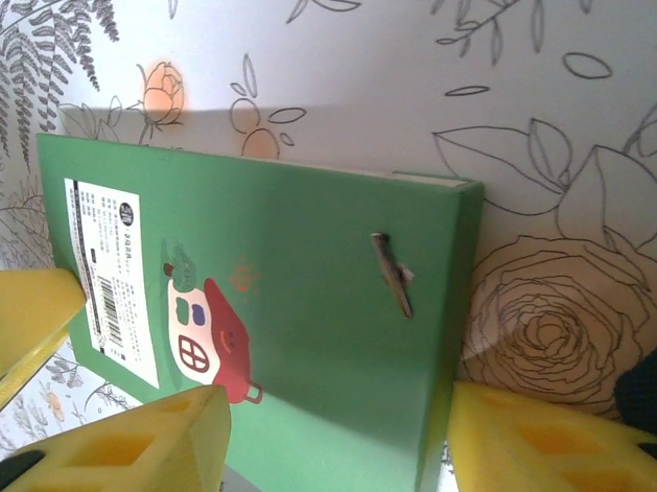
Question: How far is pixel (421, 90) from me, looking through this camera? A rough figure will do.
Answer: Approximately 8 cm

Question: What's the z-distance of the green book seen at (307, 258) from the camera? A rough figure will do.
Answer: Approximately 8 cm

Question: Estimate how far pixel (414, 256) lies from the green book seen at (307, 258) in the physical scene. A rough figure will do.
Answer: Approximately 2 cm

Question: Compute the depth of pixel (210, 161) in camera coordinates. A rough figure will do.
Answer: Approximately 9 cm

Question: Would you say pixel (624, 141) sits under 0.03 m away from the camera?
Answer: No

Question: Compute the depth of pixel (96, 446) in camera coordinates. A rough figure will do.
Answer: Approximately 7 cm

